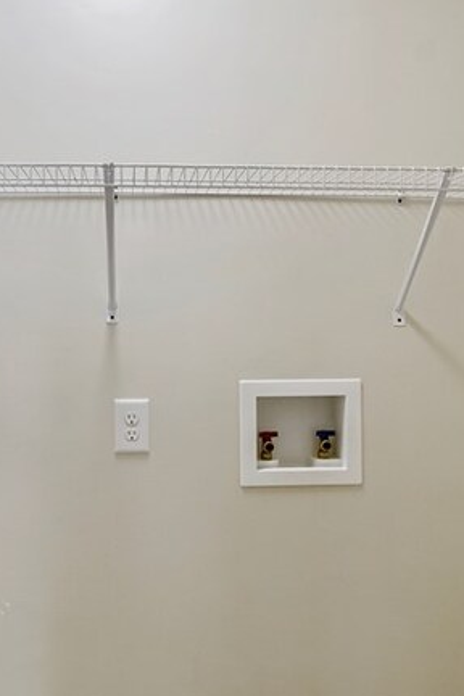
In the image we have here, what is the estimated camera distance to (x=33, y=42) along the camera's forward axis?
1613 millimetres

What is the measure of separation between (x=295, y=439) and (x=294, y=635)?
473mm

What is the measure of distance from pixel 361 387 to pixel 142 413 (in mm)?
533

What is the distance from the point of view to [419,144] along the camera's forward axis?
5.76 feet

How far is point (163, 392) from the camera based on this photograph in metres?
1.67

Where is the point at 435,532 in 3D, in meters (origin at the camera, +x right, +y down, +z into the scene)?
(0.48, 0.45, 1.77)

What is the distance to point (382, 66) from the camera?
1.74 metres

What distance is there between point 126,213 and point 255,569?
2.99ft

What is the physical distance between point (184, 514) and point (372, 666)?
1.92 ft

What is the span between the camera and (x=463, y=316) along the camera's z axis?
178 cm

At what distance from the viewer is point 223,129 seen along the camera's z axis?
5.52ft

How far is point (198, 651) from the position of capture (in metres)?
1.69

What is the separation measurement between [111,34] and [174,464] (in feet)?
3.42

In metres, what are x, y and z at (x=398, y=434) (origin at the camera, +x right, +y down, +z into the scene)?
(0.39, 0.21, 1.76)

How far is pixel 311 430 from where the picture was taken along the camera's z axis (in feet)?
5.77

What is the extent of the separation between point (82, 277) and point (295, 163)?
1.91ft

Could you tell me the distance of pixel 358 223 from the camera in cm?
174

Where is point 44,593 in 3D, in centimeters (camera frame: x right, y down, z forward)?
(-45, 59, 163)
